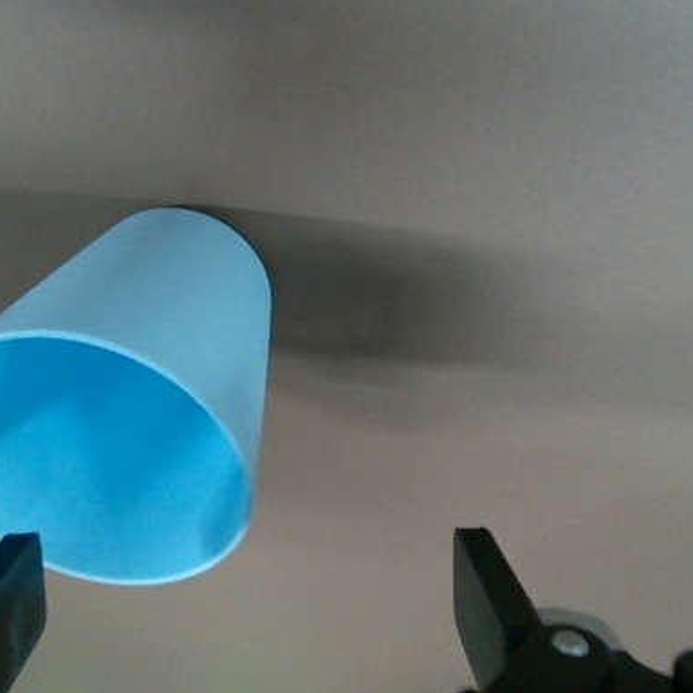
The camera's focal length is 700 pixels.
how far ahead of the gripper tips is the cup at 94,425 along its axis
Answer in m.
About 0.050 m

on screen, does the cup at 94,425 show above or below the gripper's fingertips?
Above

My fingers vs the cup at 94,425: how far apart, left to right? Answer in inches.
Left 2.0 in

